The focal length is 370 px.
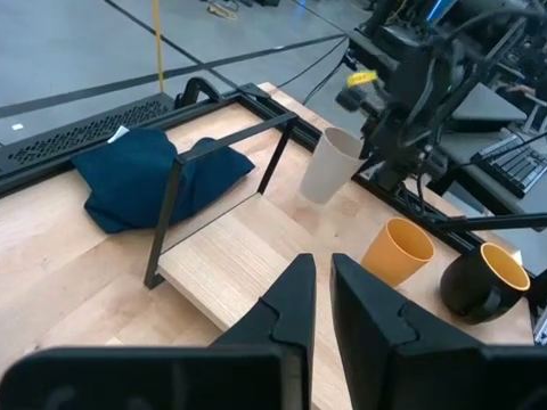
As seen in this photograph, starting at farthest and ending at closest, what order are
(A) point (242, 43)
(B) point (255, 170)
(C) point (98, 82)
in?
(A) point (242, 43)
(C) point (98, 82)
(B) point (255, 170)

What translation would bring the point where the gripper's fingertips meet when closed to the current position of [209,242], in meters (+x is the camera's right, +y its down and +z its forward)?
(-0.089, 0.023, 0.324)

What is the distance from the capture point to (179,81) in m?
2.665

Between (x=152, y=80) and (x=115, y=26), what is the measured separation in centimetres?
74.5

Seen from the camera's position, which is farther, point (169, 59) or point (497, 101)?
point (169, 59)

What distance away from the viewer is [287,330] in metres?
0.062

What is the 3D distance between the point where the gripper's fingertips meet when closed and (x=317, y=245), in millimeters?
399

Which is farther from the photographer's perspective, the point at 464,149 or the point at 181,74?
the point at 181,74

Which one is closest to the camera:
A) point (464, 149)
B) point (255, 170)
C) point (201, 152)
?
point (201, 152)

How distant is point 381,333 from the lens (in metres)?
0.062

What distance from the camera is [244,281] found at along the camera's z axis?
1.350ft

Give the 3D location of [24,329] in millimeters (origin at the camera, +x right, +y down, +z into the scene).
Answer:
(-223, 112, 337)

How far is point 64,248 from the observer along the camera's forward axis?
408 mm

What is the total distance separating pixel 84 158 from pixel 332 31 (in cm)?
519.9

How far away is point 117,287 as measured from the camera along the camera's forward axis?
400mm

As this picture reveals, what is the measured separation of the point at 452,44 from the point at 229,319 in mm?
375

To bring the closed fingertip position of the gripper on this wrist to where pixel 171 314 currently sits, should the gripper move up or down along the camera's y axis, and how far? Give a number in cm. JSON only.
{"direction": "down", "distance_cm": 9.8}

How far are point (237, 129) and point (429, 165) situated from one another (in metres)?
0.386

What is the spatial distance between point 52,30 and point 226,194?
258.1cm

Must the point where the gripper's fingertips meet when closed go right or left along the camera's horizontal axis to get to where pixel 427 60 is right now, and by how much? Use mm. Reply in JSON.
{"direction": "right", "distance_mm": 158}

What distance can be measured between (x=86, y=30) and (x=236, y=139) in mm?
2853

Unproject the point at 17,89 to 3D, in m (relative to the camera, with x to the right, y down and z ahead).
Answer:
(-1.294, -0.585, 1.917)

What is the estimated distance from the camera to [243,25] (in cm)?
409.4

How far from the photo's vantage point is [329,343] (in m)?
0.397

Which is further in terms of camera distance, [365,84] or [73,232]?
[365,84]

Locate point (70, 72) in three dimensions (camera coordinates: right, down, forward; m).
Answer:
(-1.189, -0.777, 2.205)

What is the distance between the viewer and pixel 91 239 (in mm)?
429
